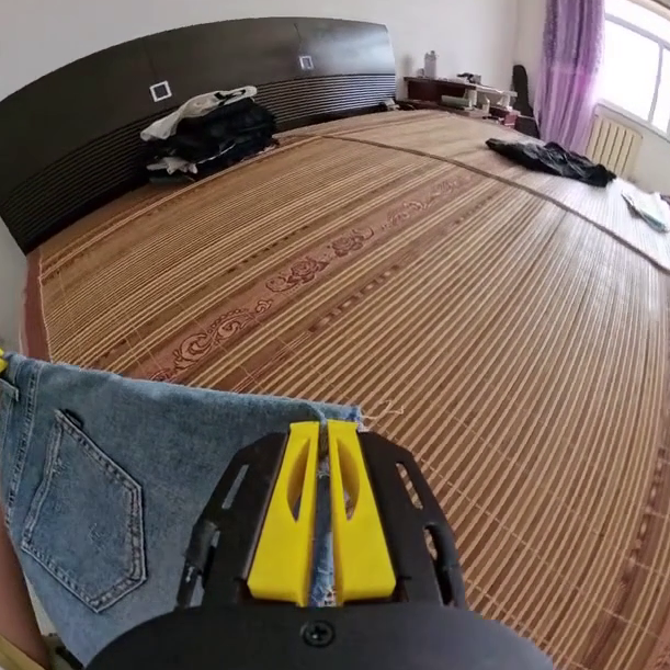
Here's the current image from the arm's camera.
How much more distant from the viewpoint is pixel <586, 310> than pixel <265, 574>?
A) 36cm
B) 69cm
Answer: A
For this photo, is pixel <555, 200> or pixel <549, 603> closer to the camera?
A) pixel <549, 603>
B) pixel <555, 200>
Answer: A
how much behind pixel <567, 259> is pixel <390, 154>
A) 41cm
B) 25cm
Answer: A
How far does the camera sit from pixel <486, 581>?
A) 11cm
B) 19cm
C) 3cm
D) 6cm
Answer: B
I'd like to know the distance between pixel <549, 603> and pixel <586, 310>.
A) 43cm
B) 23cm
Answer: A
For the log: distance between pixel <486, 581> and pixel <555, 200>?
A) 44cm
B) 30cm
C) 93cm
D) 64cm
Answer: C
